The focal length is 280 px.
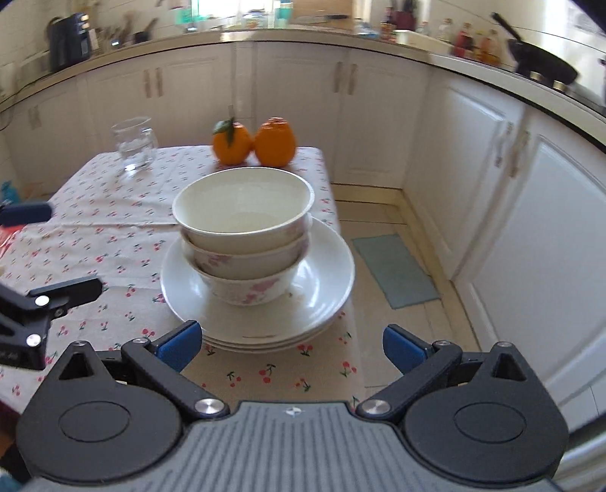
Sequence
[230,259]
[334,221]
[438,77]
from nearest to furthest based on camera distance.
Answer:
1. [230,259]
2. [334,221]
3. [438,77]

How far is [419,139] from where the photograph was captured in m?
1.129

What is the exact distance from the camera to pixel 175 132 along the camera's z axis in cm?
113.5

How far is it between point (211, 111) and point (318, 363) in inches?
46.89

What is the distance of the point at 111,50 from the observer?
94.4 centimetres

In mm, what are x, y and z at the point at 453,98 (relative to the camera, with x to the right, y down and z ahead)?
(594, -602, 803)

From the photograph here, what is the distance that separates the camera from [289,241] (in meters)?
0.198

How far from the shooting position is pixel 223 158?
47.7cm

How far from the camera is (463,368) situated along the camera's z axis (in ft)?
0.249

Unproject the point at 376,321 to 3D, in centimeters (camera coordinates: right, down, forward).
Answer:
(28.0, 20.9, 91.5)

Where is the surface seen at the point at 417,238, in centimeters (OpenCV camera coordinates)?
(56.1, -10.0, 119.5)

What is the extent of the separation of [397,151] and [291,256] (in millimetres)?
1241

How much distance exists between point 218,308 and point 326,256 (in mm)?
119

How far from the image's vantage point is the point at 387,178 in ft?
4.361

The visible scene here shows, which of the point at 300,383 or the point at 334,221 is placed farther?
the point at 334,221

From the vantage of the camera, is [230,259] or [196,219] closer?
[230,259]

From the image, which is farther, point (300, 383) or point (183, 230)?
point (300, 383)

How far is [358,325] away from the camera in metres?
0.902

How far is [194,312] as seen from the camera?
24.2cm

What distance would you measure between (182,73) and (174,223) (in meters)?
0.991

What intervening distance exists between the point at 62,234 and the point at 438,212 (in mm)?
1172

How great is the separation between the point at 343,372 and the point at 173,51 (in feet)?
4.209

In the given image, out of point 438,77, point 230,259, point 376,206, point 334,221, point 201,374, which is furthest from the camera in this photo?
point 376,206
